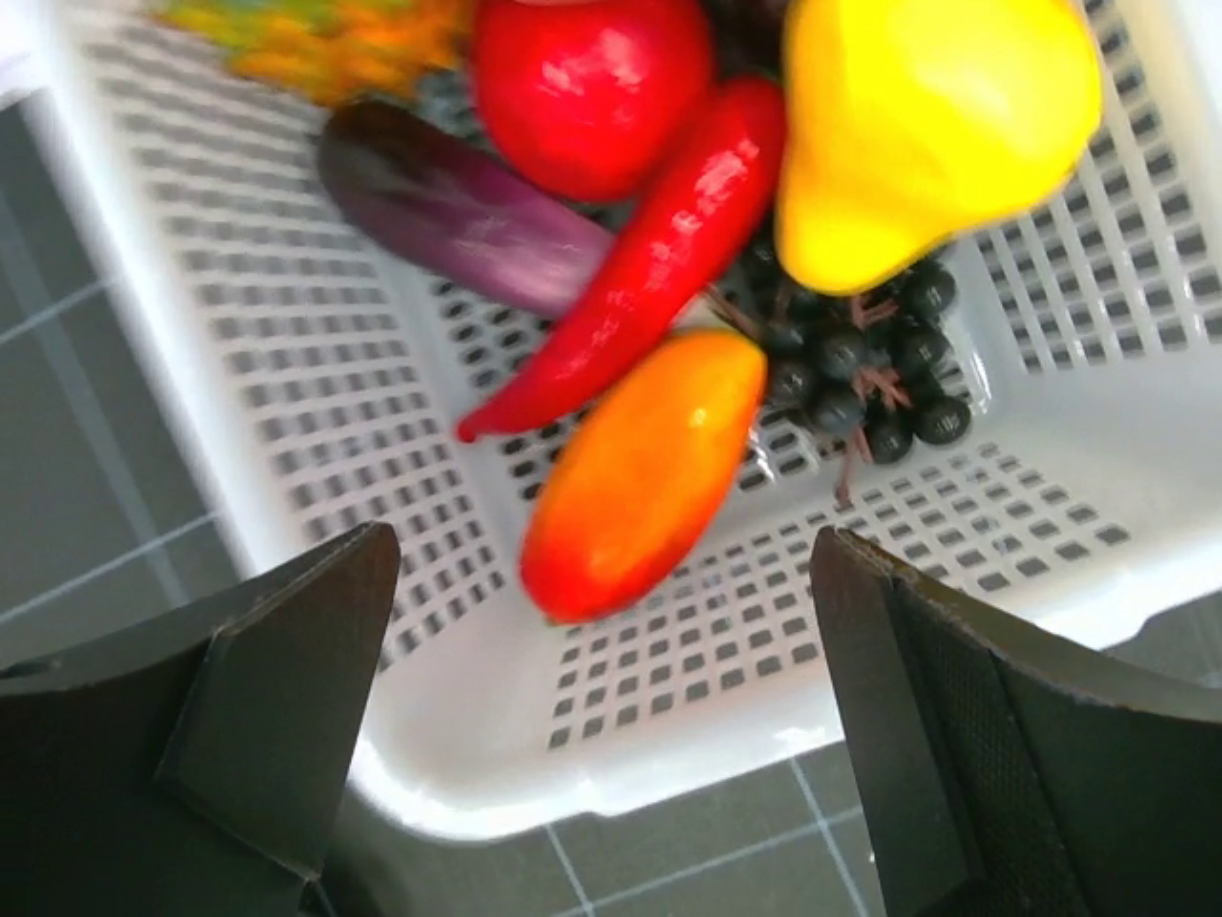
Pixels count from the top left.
1. Looking at the purple eggplant at x=440, y=201, how wide is it?
42 mm
2. Could you tell me how long the purple eggplant at x=440, y=201 is in the real world?
103 mm
3. how far is the red pepper at x=711, y=191 from the purple eggplant at x=440, y=201 in real life
90 mm
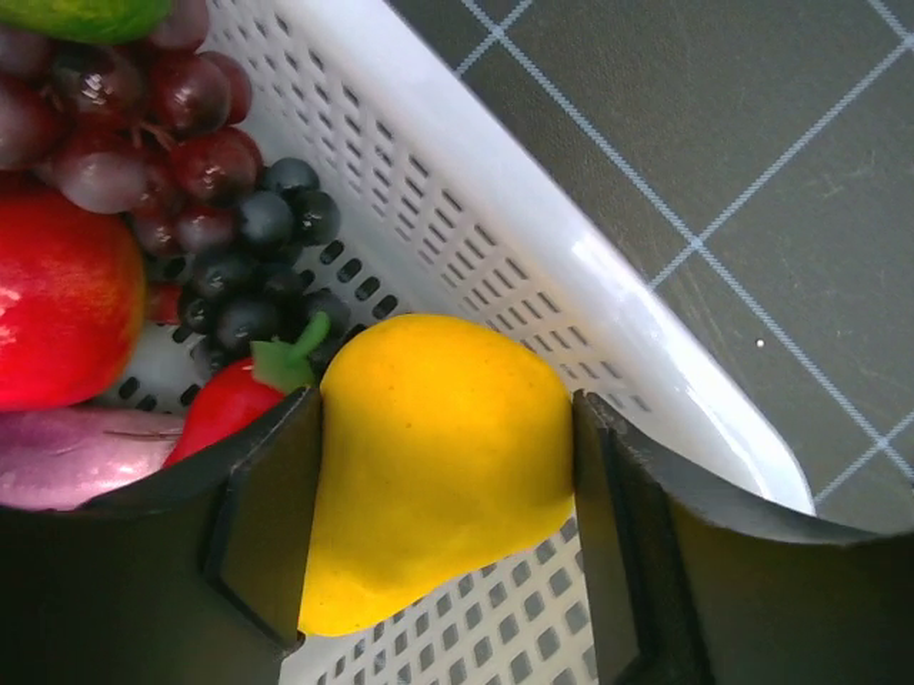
4. Looking at the yellow pear, how wide is it?
57 mm
5. how far is the red pepper at x=254, y=384 from the yellow pear at x=446, y=467 in real life
70 mm
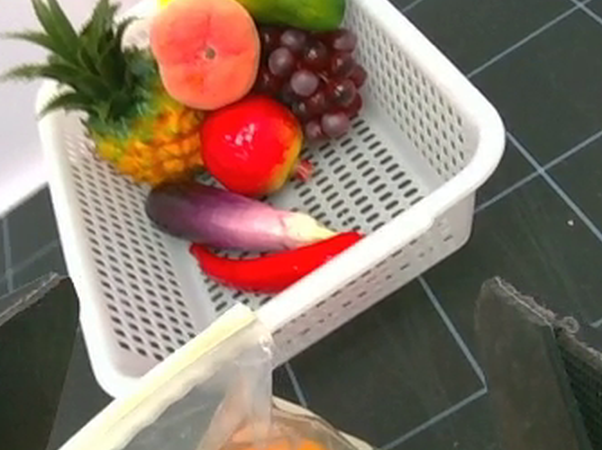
6. Looking at the purple aubergine, how wide is it?
37 mm
7. how far is the purple aubergine at x=200, y=213 from the red chili at x=269, y=272 in real life
77 mm
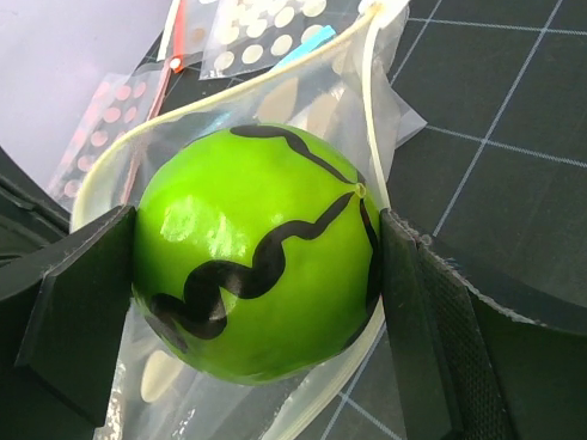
8. Looking at the green fruit, how wide is it?
69 mm
